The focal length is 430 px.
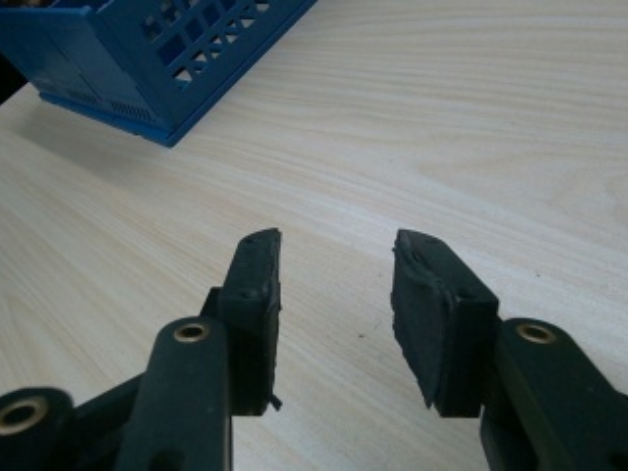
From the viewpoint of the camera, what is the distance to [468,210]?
7.27 inches

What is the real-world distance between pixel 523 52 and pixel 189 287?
216 mm

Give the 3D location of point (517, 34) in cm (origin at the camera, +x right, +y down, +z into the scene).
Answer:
(11.4, -11.3, 24.3)

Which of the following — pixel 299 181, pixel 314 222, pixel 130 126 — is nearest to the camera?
pixel 314 222

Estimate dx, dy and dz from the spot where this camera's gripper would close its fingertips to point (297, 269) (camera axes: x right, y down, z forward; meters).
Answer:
(-0.013, 0.009, 0.083)

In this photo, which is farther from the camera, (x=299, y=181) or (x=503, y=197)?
(x=299, y=181)

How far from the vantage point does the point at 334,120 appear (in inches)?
9.85

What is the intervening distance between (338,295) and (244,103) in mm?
174

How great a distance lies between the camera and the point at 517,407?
2.45 inches

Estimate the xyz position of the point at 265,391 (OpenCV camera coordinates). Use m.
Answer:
(-0.009, 0.029, 0.080)

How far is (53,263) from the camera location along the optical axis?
0.847 feet

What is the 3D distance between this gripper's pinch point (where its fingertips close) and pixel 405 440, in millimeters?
71

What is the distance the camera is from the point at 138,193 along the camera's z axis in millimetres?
273

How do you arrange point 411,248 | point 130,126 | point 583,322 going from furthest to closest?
point 130,126 → point 583,322 → point 411,248

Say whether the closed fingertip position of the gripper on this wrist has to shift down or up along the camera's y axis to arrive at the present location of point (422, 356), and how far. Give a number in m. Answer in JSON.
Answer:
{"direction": "down", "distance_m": 0.017}

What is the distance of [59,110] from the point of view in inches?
15.64

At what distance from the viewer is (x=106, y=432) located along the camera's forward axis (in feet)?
0.209

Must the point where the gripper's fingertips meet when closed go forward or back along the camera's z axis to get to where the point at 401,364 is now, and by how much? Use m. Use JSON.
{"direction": "forward", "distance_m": 0.043}

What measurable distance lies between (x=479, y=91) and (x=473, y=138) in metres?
0.035

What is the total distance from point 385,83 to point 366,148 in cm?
5.4

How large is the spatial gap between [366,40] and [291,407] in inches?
9.51

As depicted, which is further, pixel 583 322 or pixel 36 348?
pixel 36 348

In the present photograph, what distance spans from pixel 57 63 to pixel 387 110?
26.0cm

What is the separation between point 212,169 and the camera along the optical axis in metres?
0.261

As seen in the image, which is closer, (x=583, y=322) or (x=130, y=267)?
(x=583, y=322)

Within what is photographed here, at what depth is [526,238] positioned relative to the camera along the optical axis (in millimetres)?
169

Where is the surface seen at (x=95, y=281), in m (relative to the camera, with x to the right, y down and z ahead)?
(-0.124, 0.026, 0.236)
